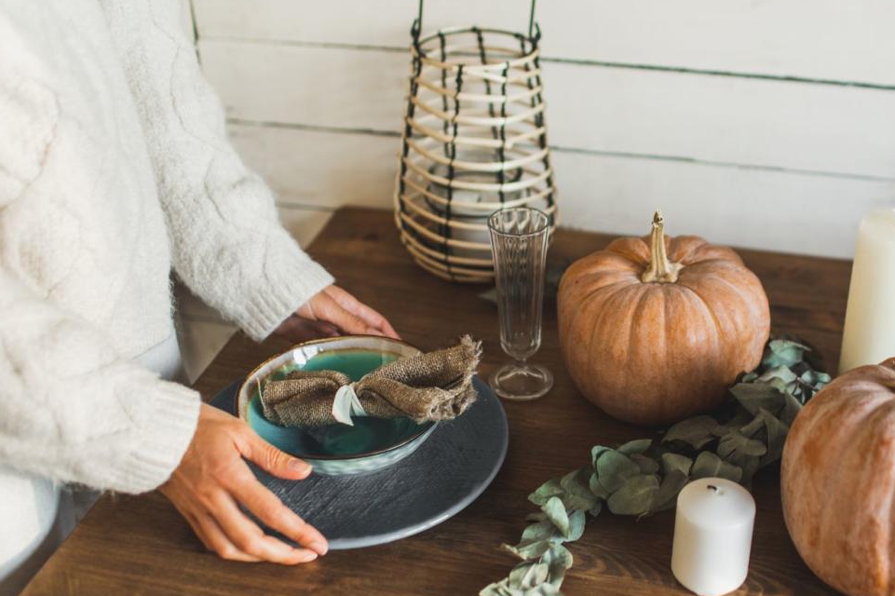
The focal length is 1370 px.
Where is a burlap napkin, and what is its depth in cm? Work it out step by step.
Location: (378, 389)
Edge pixels: (263, 408), (473, 375)
Size in pixels = sqrt((473 - 263)^2 + (408 - 375)^2) = 213 px
Actual size: about 18.7 cm
Distance from the camera = focal length * actual size / size in pixels = 1370 * 18.7 / 213 = 120.3 cm
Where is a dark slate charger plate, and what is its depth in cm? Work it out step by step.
Location: (400, 480)
Edge pixels: (290, 506), (505, 453)
Size in pixels = sqrt((505 - 290)^2 + (506 - 453)^2) = 221 px
Actual size: about 19.5 cm
Distance from the camera = focal length * actual size / size in pixels = 1370 * 19.5 / 221 = 120.9 cm
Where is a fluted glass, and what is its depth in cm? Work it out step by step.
Location: (520, 298)
Edge pixels: (520, 208), (522, 398)
Size in pixels = sqrt((522 - 520)^2 + (398 - 208)^2) = 190 px
Actual size: about 18.4 cm
Distance from the camera = focal length * actual size / size in pixels = 1370 * 18.4 / 190 = 132.7 cm
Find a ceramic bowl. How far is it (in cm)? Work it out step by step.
Location: (337, 438)
Edge pixels: (247, 378), (425, 438)
Size in pixels = sqrt((425 - 247)^2 + (438 - 378)^2) = 188 px
Actual size: about 16.9 cm
Distance from the camera = focal length * actual size / size in pixels = 1370 * 16.9 / 188 = 123.2 cm
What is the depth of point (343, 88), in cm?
169.2
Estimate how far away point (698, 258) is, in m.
1.335
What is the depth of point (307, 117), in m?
1.728
